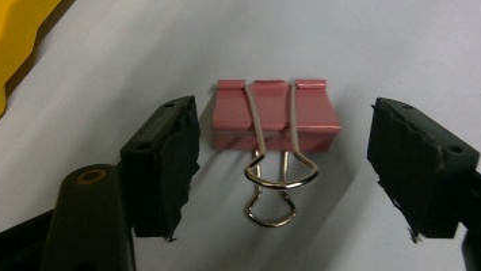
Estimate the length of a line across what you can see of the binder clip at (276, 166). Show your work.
Actual size ≈ 5.4 cm
Opposite edges: (276, 80), (276, 226)
Size in the image = 226 - 80 = 146 px
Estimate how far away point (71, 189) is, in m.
0.059
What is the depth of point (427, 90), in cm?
11.9
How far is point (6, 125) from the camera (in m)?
0.115
